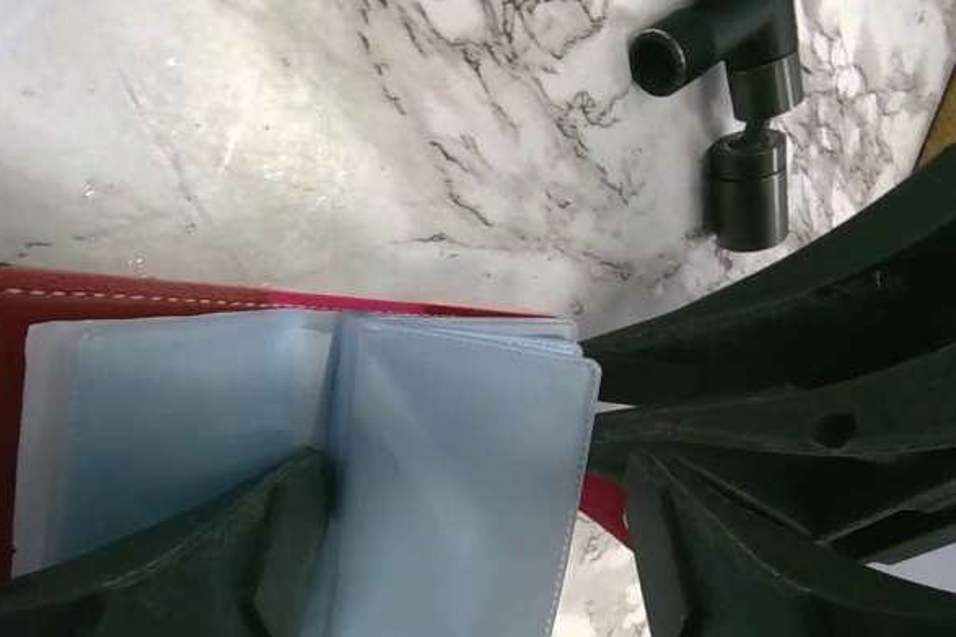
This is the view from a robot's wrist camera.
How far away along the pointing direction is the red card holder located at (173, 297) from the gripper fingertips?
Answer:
approx. 0.8 centimetres
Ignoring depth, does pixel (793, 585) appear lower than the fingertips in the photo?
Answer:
yes
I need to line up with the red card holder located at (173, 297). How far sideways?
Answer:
left by 5.6 centimetres
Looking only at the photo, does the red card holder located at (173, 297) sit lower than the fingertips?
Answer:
no
